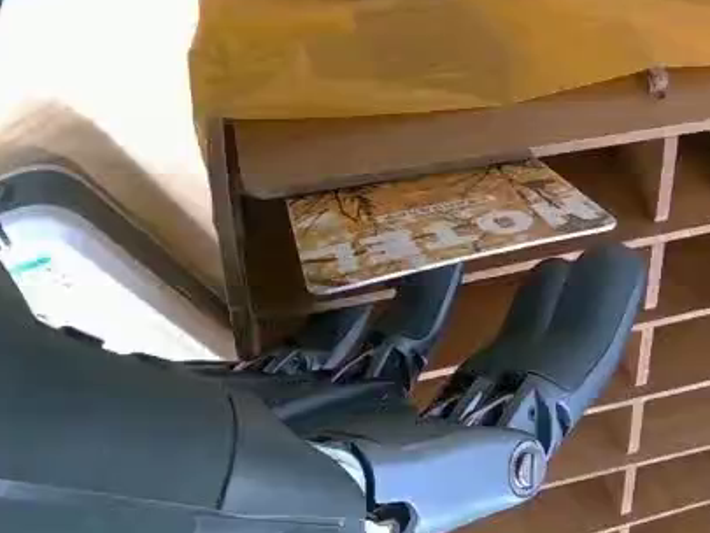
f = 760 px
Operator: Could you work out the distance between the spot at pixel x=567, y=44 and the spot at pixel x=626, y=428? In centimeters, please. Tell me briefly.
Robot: Estimated: 11.1 cm.
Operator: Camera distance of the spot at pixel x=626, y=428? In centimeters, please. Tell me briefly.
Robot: Approximately 21.1 cm.
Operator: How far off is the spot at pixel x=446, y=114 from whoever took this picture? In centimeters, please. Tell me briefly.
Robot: The spot at pixel x=446, y=114 sits about 15.6 cm away.
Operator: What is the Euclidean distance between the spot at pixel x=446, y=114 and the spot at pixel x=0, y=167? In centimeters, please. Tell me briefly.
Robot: Looks like 13.4 cm.
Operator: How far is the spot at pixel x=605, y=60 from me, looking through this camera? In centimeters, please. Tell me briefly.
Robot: 16.1 cm or so.
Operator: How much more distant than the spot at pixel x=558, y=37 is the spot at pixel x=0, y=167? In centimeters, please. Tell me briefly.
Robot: Approximately 5.7 cm.
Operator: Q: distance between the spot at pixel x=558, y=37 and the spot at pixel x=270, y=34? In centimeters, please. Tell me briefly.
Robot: Somewhere around 6.5 cm.
